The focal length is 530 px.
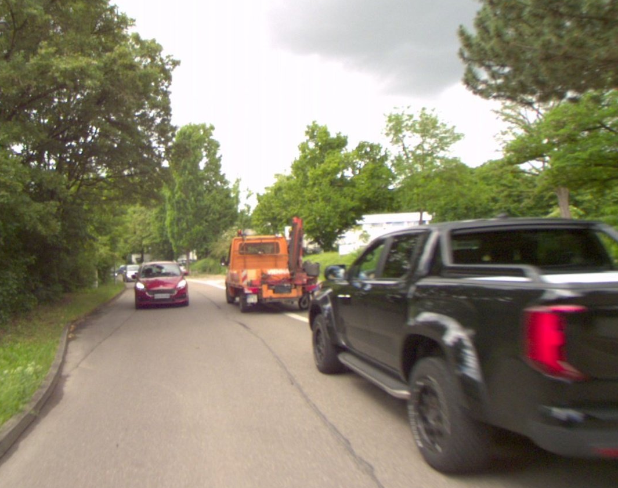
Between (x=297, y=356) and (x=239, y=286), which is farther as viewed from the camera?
(x=239, y=286)

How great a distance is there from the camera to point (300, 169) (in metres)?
43.6

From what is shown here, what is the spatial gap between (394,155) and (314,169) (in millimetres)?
6314

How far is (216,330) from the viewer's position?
37.6ft

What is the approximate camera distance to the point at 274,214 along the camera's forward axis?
4229 cm

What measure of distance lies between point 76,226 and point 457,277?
13.9 m

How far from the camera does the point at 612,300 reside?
3.19 meters

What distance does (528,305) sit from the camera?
9.99 feet

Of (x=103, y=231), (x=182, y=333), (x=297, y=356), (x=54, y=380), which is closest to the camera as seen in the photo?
(x=54, y=380)

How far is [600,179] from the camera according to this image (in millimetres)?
33632

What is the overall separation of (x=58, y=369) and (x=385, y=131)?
3753 cm

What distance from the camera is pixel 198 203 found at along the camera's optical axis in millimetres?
49542

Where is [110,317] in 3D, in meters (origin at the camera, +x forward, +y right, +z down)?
(15.38, -6.21, 2.28)

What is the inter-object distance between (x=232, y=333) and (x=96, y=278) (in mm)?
18105

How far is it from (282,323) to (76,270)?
15558mm

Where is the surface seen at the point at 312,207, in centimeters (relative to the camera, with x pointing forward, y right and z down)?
(3972, -24, -262)

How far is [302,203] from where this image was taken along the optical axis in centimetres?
4107

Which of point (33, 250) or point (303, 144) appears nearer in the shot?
point (33, 250)

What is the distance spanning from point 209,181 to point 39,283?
53.5m

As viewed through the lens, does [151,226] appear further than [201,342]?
Yes

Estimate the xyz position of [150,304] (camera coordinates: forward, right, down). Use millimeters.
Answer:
(16923, -5419, 2038)

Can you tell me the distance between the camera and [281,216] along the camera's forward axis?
136 feet

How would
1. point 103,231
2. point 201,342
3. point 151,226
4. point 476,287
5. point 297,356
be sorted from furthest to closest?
point 151,226
point 103,231
point 201,342
point 297,356
point 476,287
